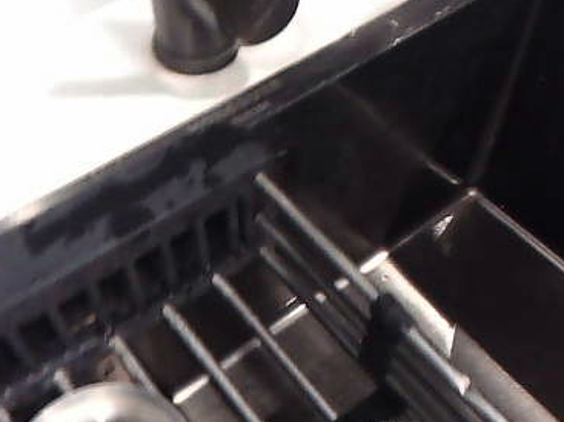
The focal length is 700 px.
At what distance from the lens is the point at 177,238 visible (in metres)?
0.340

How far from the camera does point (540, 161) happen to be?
1.694 ft

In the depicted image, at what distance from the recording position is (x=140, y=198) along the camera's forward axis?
32.3cm

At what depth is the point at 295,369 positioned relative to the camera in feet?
1.146

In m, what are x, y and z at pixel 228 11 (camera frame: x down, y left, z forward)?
(-0.082, 0.022, 0.290)

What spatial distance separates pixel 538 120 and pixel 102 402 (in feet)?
1.158

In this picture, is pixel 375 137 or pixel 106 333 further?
pixel 375 137

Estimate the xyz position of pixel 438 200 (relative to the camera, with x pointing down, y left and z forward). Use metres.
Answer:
(-0.008, -0.125, 0.562)

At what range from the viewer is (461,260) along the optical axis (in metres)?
0.548

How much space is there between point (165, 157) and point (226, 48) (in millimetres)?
79

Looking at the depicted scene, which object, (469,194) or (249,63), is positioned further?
(469,194)

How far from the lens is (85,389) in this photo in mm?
328

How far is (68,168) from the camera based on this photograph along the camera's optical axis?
1.121ft

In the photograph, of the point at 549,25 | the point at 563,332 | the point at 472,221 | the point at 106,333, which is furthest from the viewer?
the point at 472,221

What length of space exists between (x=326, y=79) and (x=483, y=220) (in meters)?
0.252

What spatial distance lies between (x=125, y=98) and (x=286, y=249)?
117 mm

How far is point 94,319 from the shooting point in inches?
13.43

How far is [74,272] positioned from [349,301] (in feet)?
0.414

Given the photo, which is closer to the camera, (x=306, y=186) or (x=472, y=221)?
(x=306, y=186)

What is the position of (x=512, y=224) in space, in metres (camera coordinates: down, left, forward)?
(0.011, -0.185, 0.565)

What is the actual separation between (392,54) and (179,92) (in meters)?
0.121

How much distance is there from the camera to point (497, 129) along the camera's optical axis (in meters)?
0.531

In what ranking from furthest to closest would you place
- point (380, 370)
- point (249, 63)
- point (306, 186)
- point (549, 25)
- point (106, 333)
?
point (549, 25) > point (306, 186) > point (249, 63) > point (106, 333) > point (380, 370)
